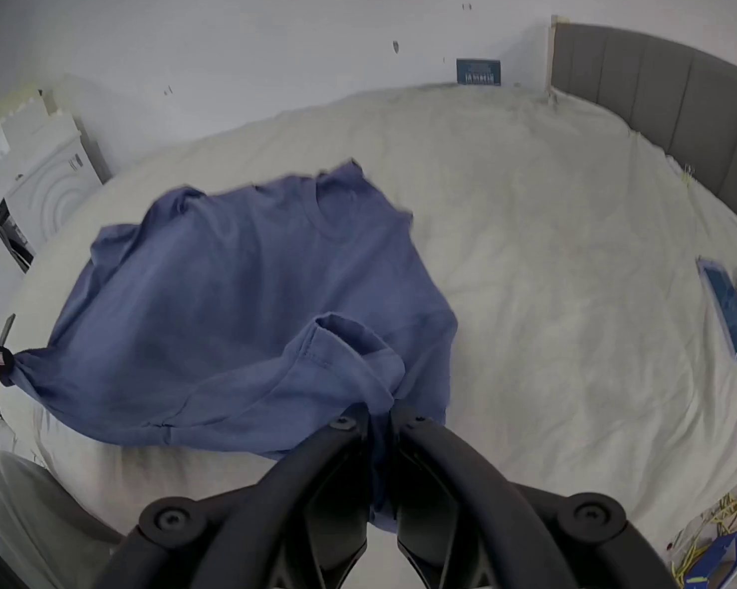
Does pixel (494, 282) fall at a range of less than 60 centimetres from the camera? Yes.
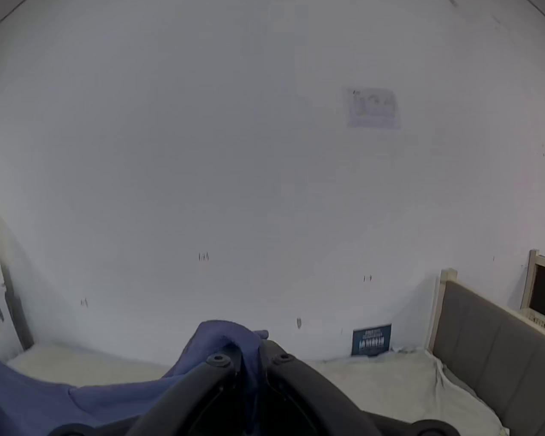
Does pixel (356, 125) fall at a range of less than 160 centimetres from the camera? Yes.
